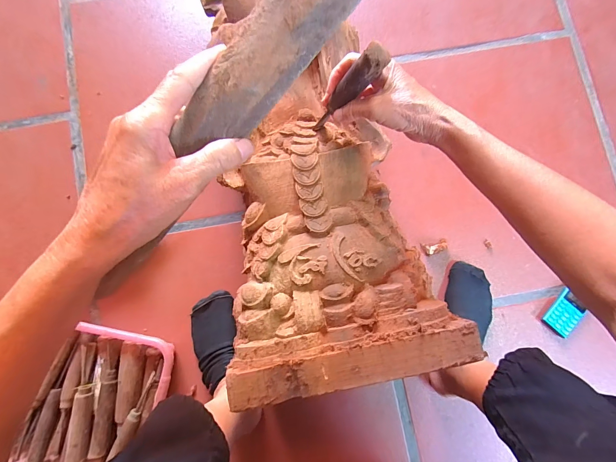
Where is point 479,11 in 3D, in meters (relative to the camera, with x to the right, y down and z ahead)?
(0.367, -0.468, 0.651)

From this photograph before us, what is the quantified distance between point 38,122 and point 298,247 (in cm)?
62.4

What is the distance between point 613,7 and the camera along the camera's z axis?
663 mm

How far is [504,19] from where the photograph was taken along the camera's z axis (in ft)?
2.147

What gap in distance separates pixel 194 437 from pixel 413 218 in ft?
1.610

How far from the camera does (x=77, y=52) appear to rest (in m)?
0.621

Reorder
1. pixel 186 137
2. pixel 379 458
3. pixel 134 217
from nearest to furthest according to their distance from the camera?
pixel 134 217 < pixel 186 137 < pixel 379 458

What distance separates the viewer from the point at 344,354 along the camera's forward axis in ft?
1.123

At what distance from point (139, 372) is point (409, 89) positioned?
0.558m

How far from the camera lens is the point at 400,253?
40.6 centimetres

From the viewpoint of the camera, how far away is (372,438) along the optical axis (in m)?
0.541

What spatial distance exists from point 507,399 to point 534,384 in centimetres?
3.5

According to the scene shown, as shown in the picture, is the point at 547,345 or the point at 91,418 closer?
the point at 91,418

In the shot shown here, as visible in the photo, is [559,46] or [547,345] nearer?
[547,345]

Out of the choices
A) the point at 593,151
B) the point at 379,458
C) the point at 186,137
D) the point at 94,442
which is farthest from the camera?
the point at 593,151

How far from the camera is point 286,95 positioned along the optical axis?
46.1 cm

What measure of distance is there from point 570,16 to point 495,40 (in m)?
0.173

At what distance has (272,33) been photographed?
0.664ft

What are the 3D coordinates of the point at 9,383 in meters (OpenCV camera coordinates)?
(-0.192, 0.098, 0.196)

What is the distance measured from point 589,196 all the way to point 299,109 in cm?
35.4

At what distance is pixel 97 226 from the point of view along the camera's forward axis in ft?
0.597

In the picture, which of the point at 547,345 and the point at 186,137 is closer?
the point at 186,137

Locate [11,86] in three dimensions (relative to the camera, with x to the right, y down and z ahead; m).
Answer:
(-0.590, -0.287, 0.607)
